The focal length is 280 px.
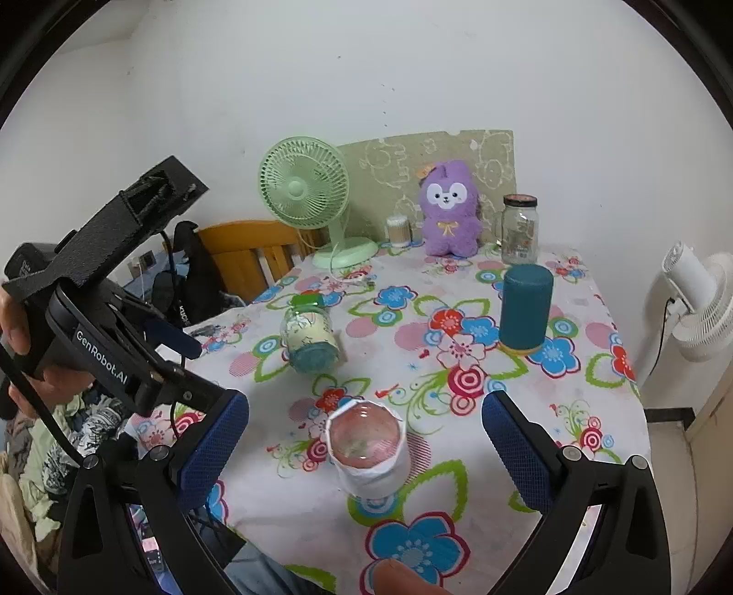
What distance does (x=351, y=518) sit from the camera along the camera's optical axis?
7.88 inches

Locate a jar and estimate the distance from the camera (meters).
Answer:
(312,332), 0.350 meters

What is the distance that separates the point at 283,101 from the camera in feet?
2.034

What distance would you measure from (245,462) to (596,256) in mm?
834

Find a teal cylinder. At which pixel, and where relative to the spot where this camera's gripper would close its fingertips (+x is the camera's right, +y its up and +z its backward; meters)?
(525, 309), offset (0.182, 0.040, -0.157)

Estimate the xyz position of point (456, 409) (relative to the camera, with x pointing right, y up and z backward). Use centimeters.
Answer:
(9.8, -10.5, -28.1)

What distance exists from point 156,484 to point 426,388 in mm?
297

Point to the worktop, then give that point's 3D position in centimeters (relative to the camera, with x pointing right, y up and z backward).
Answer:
(573, 412), at (22.5, -10.8, -22.9)

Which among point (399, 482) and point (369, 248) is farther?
point (369, 248)

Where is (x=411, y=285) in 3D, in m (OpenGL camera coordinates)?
(0.088, 0.051, -0.528)

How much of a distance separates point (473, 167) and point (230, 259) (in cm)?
92.1

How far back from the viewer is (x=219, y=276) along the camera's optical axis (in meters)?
1.094

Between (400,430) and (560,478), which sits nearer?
(560,478)

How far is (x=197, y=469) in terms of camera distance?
0.209 ft

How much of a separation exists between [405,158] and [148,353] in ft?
2.224

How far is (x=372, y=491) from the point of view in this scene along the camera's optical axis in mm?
197

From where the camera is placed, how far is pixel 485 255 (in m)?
0.590

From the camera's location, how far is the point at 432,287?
50.9 cm

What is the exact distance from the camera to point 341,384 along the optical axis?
1.147 ft

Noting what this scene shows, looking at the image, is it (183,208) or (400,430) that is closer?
(183,208)
